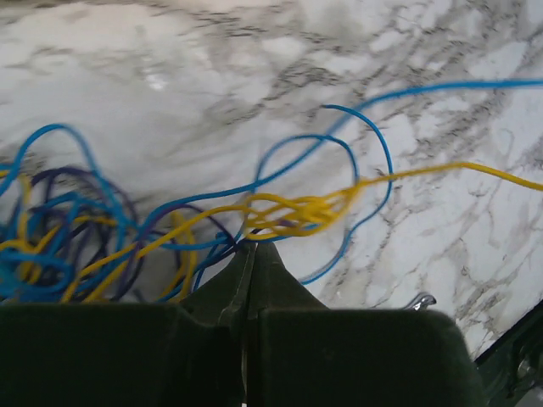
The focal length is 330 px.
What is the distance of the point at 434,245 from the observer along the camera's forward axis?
25.5 cm

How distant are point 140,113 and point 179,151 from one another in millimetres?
21

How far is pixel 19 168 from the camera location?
113mm

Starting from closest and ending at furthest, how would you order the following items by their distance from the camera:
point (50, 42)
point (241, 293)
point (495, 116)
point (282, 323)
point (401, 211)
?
1. point (282, 323)
2. point (241, 293)
3. point (50, 42)
4. point (401, 211)
5. point (495, 116)

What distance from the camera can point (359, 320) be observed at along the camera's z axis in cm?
3.2

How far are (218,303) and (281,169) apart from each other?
100 mm

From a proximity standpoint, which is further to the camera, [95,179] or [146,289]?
[146,289]

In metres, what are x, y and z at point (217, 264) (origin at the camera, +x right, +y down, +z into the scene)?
(-0.027, 0.027, 0.161)

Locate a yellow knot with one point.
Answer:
(299,214)

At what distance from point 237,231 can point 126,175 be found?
57 millimetres

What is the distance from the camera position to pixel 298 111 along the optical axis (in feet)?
0.541

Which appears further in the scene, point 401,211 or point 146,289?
point 401,211

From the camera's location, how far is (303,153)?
17.2 cm

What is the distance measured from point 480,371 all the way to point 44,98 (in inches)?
17.55

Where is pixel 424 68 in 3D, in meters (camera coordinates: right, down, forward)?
(0.094, -0.087, 0.205)

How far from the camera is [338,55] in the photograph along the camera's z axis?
0.169 m

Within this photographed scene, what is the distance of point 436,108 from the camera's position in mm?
219

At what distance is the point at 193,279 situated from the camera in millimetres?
155
